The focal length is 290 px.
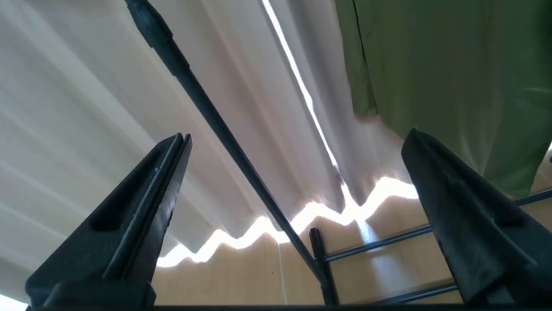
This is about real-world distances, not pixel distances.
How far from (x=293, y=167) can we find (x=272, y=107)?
9.45 inches

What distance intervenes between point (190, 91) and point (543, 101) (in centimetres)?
41.7

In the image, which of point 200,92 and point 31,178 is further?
point 31,178

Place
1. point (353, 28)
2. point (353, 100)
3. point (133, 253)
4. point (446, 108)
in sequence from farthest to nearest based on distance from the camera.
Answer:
point (353, 100) > point (353, 28) > point (446, 108) > point (133, 253)

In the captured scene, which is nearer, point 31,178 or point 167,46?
point 167,46

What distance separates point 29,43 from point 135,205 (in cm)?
68.0

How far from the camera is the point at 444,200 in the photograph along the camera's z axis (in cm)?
12.5

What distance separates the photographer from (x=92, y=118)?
722 mm

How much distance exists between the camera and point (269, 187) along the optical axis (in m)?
0.92

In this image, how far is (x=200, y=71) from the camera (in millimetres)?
645

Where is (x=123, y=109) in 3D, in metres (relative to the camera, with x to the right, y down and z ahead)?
(-0.351, -0.105, 0.668)

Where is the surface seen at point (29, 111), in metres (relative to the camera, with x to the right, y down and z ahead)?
(-0.574, -0.102, 0.671)

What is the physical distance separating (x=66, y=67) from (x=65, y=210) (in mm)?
538

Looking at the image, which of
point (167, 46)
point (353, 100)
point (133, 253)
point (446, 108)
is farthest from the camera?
point (353, 100)

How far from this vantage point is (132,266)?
0.10 meters

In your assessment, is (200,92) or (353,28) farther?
(353,28)

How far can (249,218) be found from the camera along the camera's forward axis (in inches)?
42.09

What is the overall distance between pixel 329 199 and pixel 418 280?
336 mm

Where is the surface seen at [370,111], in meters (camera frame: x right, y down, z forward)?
(0.219, -0.103, 0.688)

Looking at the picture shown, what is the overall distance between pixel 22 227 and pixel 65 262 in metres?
1.15

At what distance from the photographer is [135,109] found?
67.6 cm

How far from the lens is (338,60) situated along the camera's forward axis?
2.148 ft

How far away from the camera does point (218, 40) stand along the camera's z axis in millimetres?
640
